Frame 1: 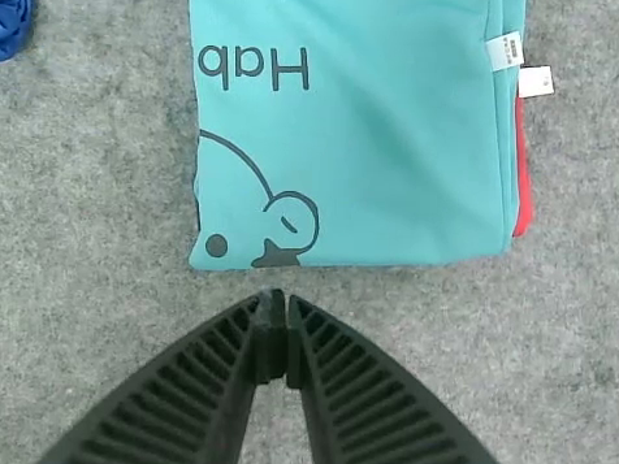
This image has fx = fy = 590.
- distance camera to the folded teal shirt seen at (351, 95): 25.6cm
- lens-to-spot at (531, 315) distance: 32.0cm
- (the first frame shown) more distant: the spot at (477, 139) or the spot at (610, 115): the spot at (610, 115)
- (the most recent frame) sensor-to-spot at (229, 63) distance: 25.1cm
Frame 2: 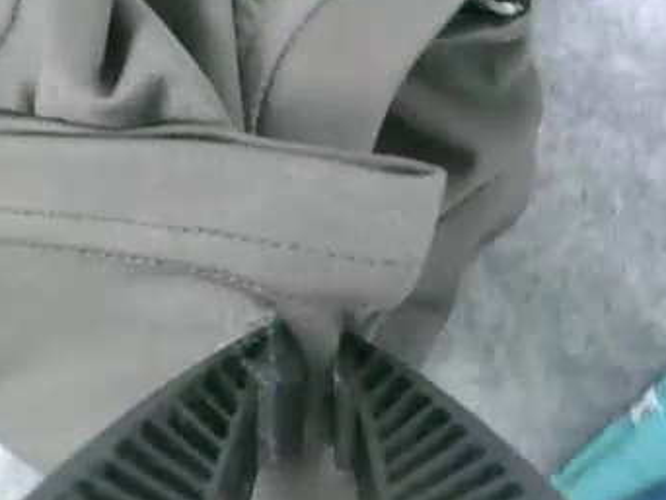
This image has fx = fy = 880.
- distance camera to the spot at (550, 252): 26.4cm
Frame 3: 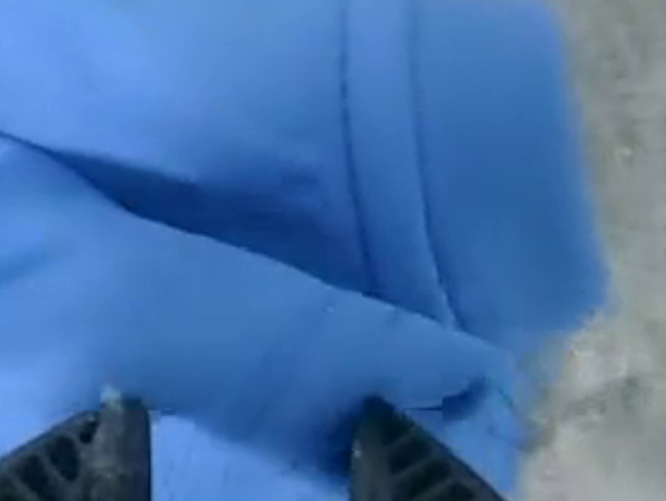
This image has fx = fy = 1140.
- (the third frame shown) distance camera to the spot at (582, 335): 17.4cm
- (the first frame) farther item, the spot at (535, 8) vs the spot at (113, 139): the spot at (535, 8)
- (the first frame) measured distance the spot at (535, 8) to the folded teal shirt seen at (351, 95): 13.1cm
